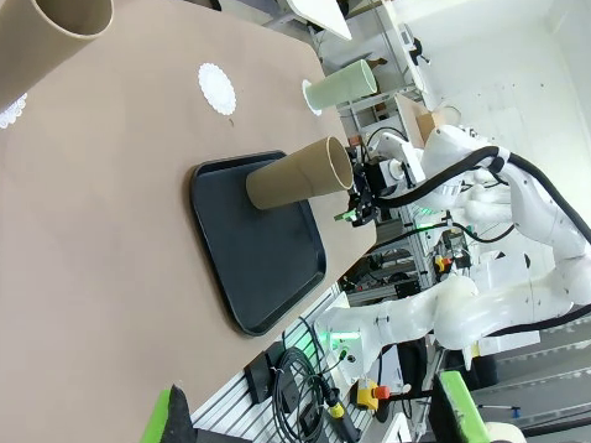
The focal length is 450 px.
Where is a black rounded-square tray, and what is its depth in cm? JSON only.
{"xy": [267, 258], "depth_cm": 73.5}
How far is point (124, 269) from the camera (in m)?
0.480
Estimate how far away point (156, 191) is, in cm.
54.9
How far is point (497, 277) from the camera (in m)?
2.553
